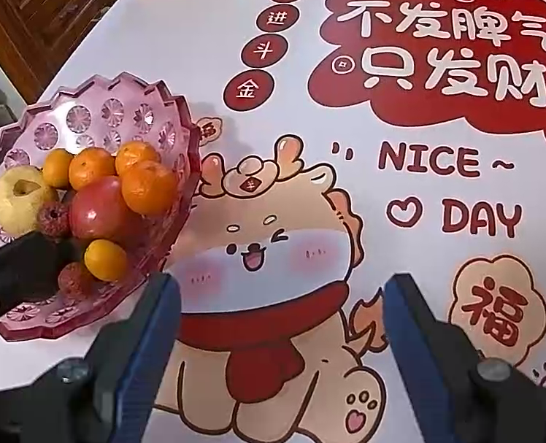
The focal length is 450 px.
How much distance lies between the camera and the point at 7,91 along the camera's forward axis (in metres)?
1.273

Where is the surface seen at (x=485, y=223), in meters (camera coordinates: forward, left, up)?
(0.338, -0.174, -0.005)

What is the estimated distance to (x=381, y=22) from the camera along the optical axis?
19.21 inches

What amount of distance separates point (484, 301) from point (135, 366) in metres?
0.292

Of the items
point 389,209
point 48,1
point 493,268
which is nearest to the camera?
point 493,268

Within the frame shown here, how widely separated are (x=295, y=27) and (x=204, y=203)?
26.3 centimetres

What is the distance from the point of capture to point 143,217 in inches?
14.17

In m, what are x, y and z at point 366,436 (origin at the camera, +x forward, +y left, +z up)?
(0.279, -0.062, -0.150)

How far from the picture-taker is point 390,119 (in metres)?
0.411

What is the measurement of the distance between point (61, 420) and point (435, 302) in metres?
0.295

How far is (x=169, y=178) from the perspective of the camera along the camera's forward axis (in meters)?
0.338

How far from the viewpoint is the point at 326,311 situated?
0.331 metres

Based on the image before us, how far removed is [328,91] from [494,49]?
20.3 centimetres

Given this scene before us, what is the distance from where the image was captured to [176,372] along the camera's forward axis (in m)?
0.327

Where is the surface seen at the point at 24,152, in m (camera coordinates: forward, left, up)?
(0.425, 0.269, 0.068)

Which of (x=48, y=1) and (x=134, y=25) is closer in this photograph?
(x=134, y=25)

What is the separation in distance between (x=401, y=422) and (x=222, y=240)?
0.206m

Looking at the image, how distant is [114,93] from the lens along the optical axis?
0.421m

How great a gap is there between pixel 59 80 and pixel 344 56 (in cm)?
39.4

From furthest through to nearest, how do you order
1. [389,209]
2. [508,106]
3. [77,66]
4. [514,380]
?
[77,66]
[508,106]
[389,209]
[514,380]

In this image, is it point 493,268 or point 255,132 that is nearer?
point 493,268

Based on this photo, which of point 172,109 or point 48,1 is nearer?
point 172,109

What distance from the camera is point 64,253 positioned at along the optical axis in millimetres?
347
